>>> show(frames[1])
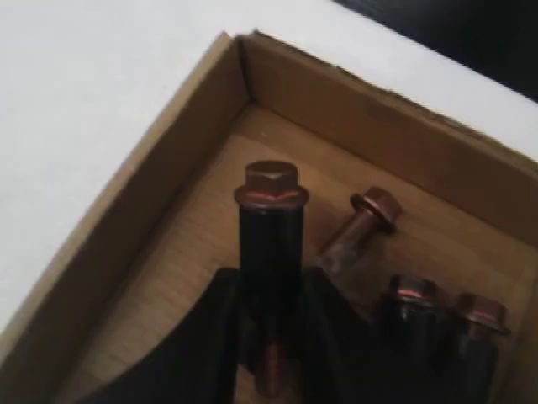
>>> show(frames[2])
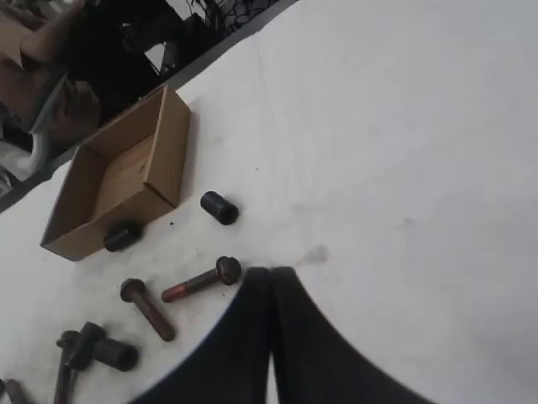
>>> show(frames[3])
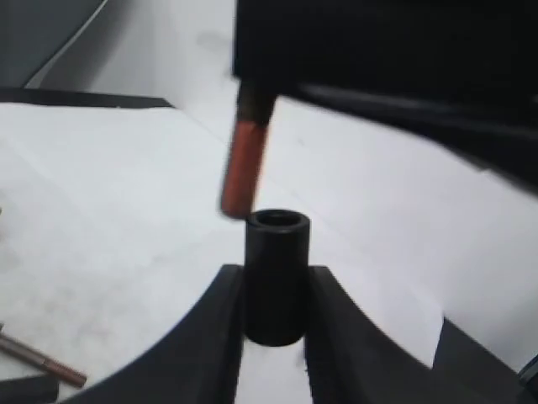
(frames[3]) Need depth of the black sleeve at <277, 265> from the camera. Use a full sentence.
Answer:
The image puts the black sleeve at <277, 265> at a depth of 4.1 in.
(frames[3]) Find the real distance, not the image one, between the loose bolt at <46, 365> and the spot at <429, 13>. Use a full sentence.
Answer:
The real-world distance between the loose bolt at <46, 365> and the spot at <429, 13> is approximately 12.0 in.
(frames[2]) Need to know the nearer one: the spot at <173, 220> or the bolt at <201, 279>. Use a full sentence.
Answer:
Between the spot at <173, 220> and the bolt at <201, 279>, the lens is nearest to the bolt at <201, 279>.
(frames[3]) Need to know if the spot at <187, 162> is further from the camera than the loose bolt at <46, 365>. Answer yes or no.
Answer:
yes
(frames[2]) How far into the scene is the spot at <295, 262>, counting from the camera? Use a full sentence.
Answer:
The spot at <295, 262> has a depth from the camera of 10.4 in.
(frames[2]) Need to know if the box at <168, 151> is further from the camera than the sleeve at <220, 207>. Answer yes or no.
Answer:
yes
